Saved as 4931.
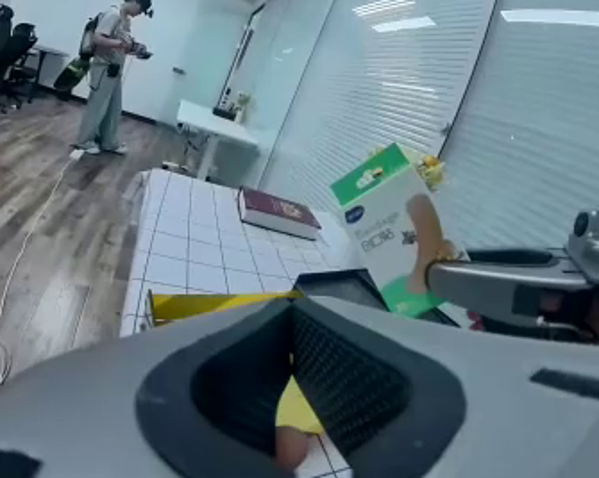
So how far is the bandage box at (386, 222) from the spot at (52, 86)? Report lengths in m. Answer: 4.93 metres
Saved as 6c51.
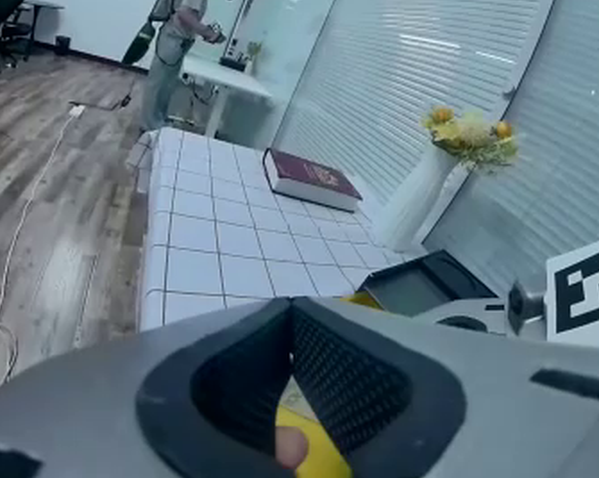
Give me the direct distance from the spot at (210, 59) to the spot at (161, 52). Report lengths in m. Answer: 0.55 metres
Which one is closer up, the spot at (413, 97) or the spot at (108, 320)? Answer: the spot at (413, 97)
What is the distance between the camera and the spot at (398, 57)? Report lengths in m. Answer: 0.77 metres
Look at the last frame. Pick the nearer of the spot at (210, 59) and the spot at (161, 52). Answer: the spot at (161, 52)
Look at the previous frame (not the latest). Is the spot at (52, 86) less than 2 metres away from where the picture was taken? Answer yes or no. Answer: no
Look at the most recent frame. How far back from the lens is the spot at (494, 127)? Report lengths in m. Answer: 0.42 metres
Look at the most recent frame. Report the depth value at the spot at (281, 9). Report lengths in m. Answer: 1.67 metres
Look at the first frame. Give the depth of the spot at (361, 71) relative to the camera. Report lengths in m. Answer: 0.97 metres
